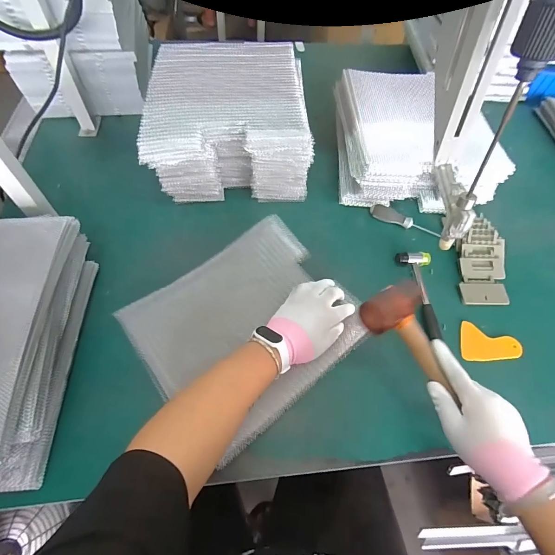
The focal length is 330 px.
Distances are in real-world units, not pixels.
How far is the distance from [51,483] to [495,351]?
684mm

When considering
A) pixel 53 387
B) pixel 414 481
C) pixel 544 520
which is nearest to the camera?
pixel 544 520

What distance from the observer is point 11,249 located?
445mm

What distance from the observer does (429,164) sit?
68.6cm

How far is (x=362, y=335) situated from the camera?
0.545m

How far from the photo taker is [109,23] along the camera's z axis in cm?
64.4

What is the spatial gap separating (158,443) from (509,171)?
72.3 cm

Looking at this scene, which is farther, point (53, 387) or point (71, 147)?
point (71, 147)

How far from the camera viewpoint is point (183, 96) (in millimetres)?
570

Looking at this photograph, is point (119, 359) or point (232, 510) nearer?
point (119, 359)

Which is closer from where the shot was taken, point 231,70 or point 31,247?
point 31,247

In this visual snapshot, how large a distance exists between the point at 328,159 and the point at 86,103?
1.927ft

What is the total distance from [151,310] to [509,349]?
23.56 inches

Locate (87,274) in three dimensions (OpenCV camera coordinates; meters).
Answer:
(-0.318, -0.004, 0.544)

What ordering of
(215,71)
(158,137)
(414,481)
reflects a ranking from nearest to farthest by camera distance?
(158,137) < (215,71) < (414,481)

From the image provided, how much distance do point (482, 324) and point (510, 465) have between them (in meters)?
0.272

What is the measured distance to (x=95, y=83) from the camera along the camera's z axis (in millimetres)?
735

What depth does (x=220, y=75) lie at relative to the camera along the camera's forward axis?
61.4 centimetres

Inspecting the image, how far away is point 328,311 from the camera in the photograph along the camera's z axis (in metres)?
0.503

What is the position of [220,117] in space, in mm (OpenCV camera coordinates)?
(-96, -269, 546)

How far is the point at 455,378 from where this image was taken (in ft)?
1.313

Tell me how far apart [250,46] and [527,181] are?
733mm

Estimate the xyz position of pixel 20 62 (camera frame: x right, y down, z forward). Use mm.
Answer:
(-528, -442, 668)
